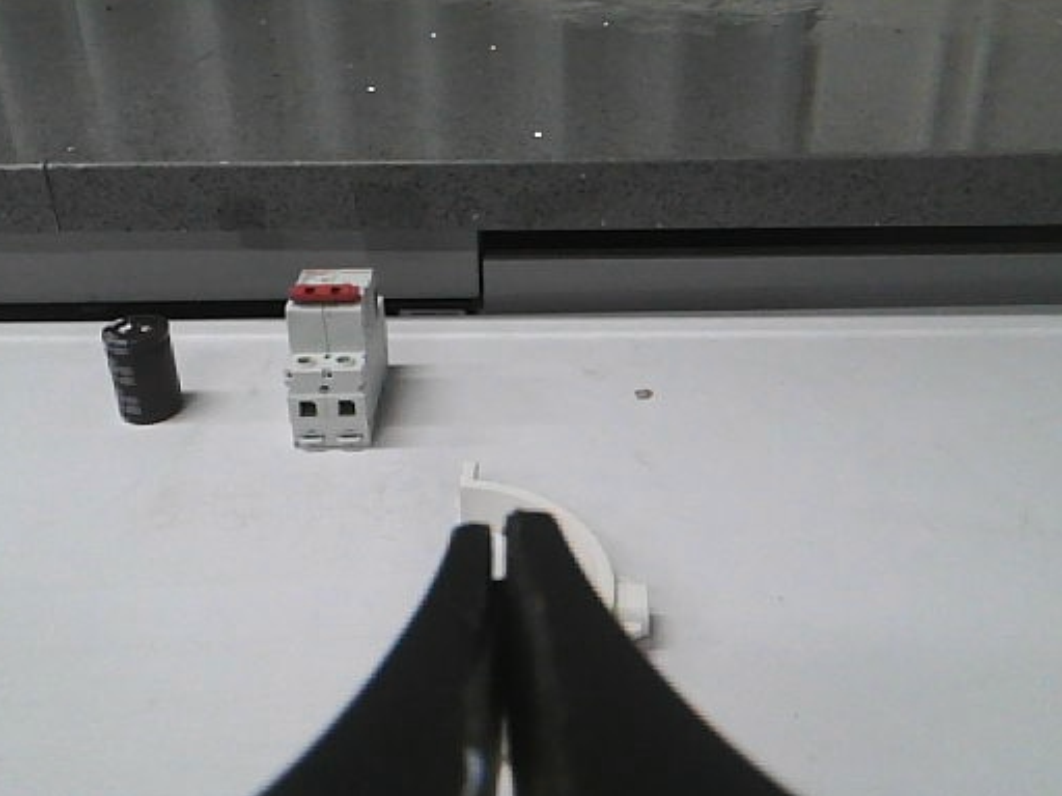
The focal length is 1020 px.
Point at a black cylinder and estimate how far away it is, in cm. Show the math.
Pixel: (140, 353)
Edge pixels: (131, 318), (155, 421)
Size in pixels = sqrt((155 - 131)**2 + (421 - 318)**2) = 106 px
Actual size ~ 5.1 cm
Distance = focal length * actual size / size in pixels = 1020 * 5.1 / 106 = 49.1 cm
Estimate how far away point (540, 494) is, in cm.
43.8
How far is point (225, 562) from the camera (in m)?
0.404
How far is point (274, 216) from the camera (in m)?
0.553
